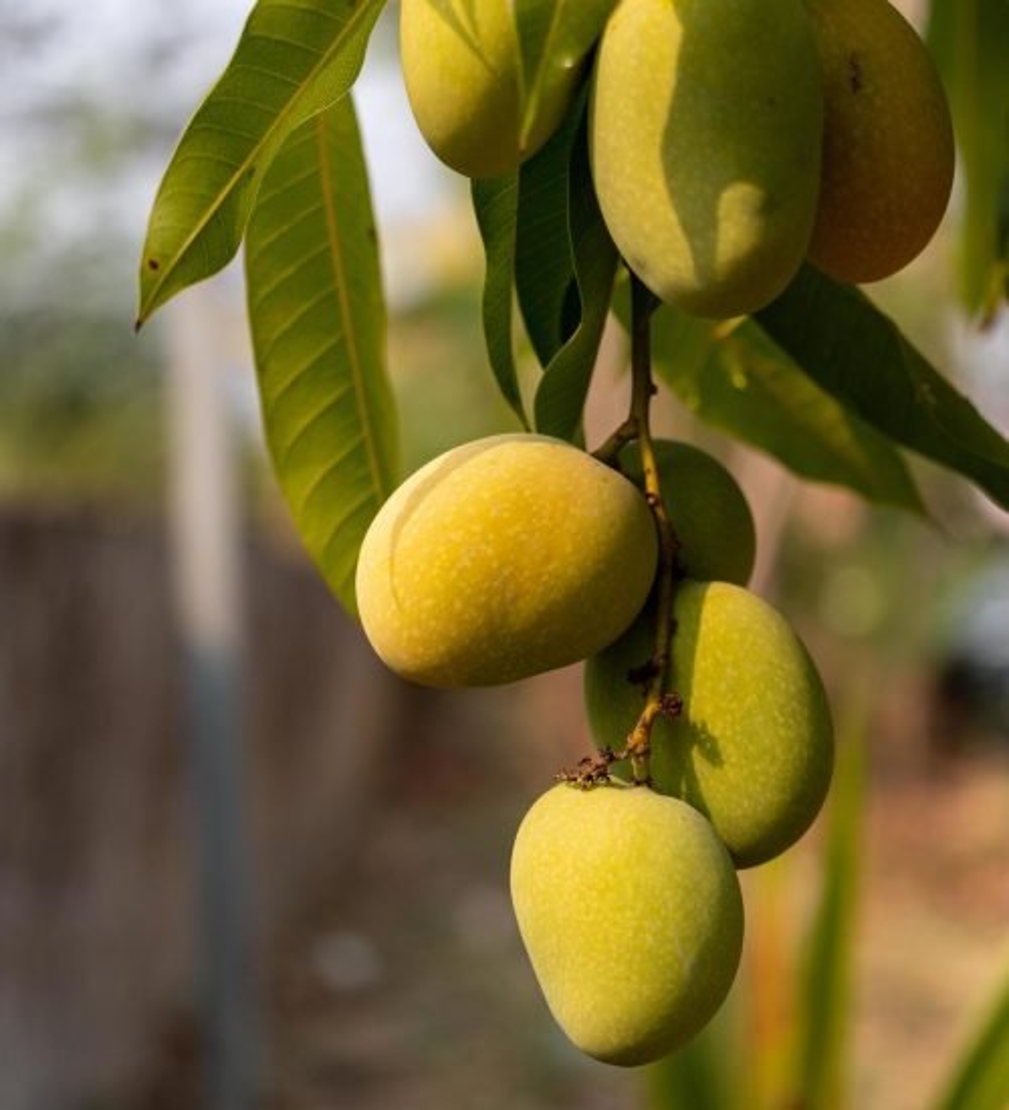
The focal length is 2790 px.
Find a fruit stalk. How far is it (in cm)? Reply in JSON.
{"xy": [664, 529], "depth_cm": 86.5}
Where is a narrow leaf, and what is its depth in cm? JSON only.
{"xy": [323, 340], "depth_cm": 103.3}
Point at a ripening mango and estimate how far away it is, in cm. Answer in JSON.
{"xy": [503, 562], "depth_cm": 82.8}
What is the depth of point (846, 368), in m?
0.981
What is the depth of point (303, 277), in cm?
101.6
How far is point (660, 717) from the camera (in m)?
0.848
